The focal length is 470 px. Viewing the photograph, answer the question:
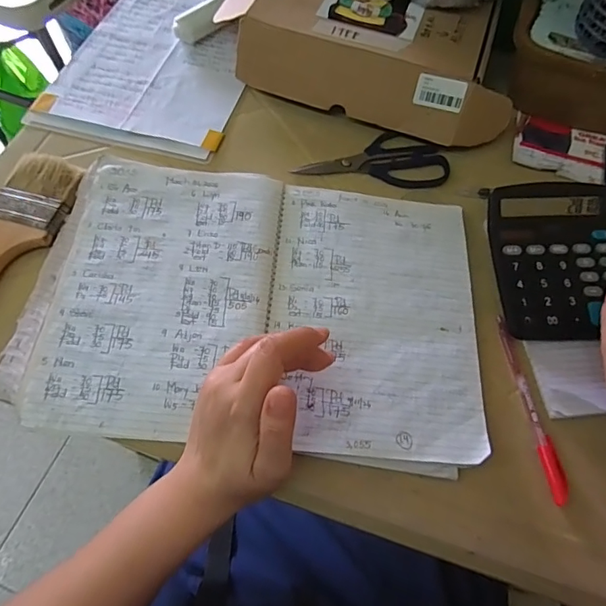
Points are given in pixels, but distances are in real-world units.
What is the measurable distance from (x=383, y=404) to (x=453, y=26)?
421 mm

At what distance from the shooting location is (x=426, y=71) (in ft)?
1.559

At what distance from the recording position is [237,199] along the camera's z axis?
1.460 ft

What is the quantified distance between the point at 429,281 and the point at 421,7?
1.081ft

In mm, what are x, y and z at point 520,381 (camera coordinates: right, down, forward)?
(182, 65, 398)

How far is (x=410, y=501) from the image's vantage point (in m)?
0.360

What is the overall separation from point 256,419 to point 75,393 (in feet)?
0.563

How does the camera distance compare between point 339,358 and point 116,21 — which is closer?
point 339,358

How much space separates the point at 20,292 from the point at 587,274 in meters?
0.509

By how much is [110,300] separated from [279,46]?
321 millimetres

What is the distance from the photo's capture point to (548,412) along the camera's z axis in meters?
0.388

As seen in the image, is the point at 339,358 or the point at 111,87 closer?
the point at 339,358

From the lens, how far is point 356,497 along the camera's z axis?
364mm

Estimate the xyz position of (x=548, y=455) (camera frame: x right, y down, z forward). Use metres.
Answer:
(0.191, 0.118, 0.372)

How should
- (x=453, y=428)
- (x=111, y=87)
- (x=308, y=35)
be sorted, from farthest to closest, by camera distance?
(x=111, y=87) > (x=308, y=35) > (x=453, y=428)

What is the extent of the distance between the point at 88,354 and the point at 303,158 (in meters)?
0.288

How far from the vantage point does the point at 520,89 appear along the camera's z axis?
52.4 centimetres

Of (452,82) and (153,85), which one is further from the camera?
(153,85)

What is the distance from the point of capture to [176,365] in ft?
1.260

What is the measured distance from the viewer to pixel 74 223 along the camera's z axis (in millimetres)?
445

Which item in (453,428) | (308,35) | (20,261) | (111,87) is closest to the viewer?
(453,428)

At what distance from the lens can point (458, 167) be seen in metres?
0.502

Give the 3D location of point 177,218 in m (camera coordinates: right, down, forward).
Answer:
(-0.117, -0.080, 0.440)
